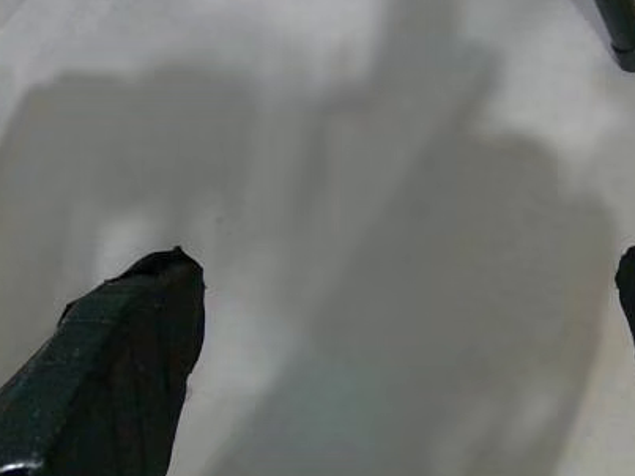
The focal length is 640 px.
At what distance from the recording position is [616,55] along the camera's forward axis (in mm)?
390

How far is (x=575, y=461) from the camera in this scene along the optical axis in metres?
0.358

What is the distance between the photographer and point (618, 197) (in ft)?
1.257

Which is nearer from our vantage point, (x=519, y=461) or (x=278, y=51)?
(x=519, y=461)

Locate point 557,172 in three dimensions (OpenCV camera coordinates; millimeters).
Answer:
(152, -41, 395)

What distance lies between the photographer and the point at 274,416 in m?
0.399

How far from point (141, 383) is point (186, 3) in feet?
1.485

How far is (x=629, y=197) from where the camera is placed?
382 mm

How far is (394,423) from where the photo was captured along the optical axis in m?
0.384

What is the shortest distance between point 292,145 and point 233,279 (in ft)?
0.324

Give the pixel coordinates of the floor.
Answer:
[25,202]

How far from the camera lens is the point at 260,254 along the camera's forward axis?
42.4cm

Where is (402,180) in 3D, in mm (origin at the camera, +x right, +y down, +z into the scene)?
(56, -38, 415)

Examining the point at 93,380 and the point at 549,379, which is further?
the point at 549,379

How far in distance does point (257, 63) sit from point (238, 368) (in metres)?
0.213

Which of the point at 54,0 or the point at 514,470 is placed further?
the point at 54,0

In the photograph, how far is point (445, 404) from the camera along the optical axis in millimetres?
380

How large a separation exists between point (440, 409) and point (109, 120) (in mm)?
308
